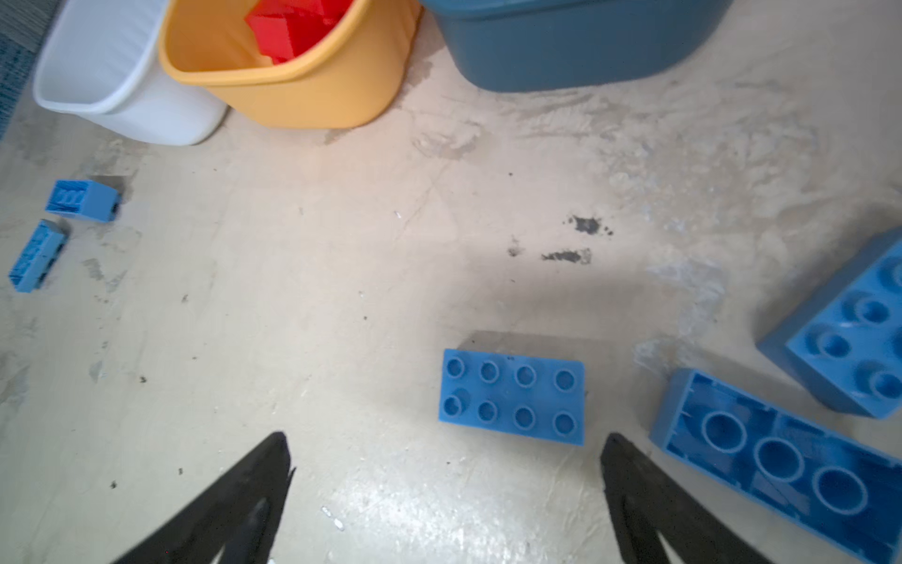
To touch the blue lego at (x=509, y=394) and then the blue brick at (x=80, y=198), should the gripper travel to the left or right?
left
Suppose a person claims the blue lego at (x=509, y=394) is closer to the lens than the blue brick at (x=80, y=198). Is that person right or wrong?
right
Which side of the photo, bottom or top, should a crop start from so that the blue lego at (x=509, y=394) disappears before the blue brick at (x=80, y=198)?
bottom
Looking from the camera, where would a wedge on the blue brick at (x=80, y=198) stop it from drifting sideways into the blue lego at (x=509, y=394), right or left?
right
